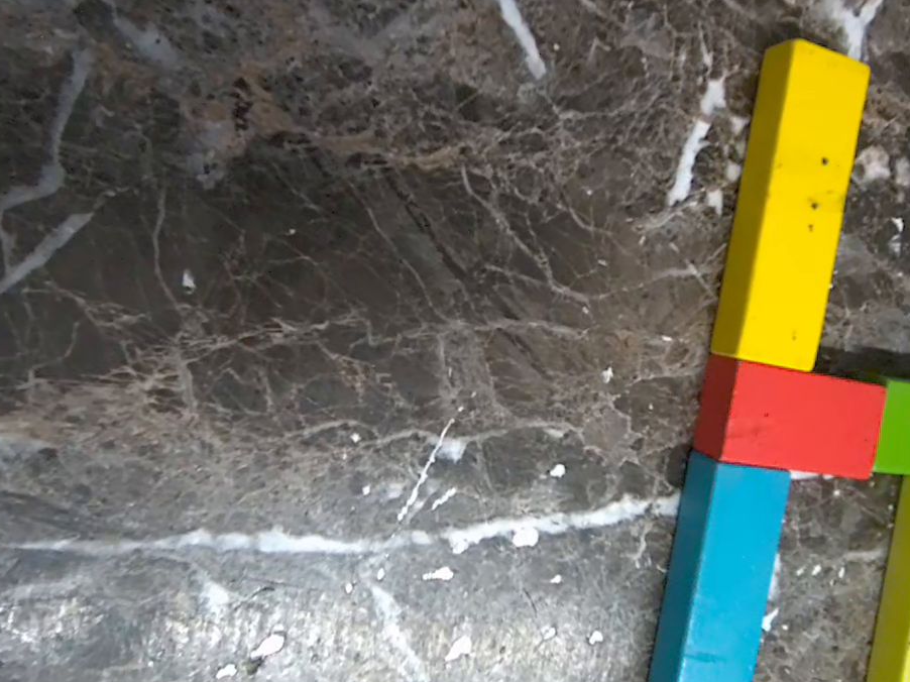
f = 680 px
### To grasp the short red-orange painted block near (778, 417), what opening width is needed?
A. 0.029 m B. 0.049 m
A.

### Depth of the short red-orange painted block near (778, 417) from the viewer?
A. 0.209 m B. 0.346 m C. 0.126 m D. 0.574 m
A.

